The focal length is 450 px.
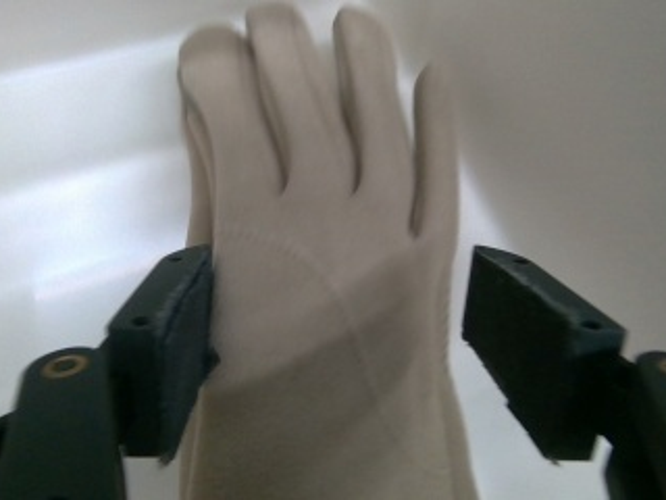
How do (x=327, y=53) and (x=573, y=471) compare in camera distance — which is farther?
(x=327, y=53)

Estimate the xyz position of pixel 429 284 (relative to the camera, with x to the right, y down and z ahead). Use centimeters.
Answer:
(3.0, 1.1, 14.6)

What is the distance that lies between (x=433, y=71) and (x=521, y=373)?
152 mm

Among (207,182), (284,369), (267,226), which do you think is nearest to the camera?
(284,369)

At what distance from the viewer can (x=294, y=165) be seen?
0.521 ft

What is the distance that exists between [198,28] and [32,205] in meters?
0.097

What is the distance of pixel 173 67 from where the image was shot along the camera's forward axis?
18.0cm

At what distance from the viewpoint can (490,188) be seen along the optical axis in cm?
19.5

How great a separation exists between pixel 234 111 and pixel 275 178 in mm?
32

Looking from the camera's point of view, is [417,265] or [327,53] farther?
[327,53]

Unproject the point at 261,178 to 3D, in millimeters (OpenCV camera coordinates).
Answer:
(-25, -25, 153)

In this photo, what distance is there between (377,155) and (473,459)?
111 millimetres

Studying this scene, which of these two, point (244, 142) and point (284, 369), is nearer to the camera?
point (284, 369)

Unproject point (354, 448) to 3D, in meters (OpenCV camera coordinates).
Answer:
(0.005, 0.046, 0.105)

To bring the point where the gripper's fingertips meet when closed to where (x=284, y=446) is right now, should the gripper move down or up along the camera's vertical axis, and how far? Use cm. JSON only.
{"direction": "down", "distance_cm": 3.6}

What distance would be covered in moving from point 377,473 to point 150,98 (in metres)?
0.155

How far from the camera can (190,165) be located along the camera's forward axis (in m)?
0.167

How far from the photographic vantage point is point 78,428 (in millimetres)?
52

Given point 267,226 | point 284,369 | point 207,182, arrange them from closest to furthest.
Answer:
point 284,369 → point 267,226 → point 207,182

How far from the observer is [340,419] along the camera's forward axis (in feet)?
0.356

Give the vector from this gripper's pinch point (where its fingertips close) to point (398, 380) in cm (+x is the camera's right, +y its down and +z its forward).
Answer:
(1.5, 2.7, 0.7)

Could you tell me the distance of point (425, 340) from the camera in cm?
13.2

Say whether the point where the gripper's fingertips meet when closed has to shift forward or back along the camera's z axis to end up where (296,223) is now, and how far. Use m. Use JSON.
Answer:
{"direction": "forward", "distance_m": 0.029}

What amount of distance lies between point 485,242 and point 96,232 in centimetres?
14.7

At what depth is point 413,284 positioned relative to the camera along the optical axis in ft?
0.468

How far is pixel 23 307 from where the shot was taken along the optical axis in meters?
0.142

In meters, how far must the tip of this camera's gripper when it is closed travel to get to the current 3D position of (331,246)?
0.028
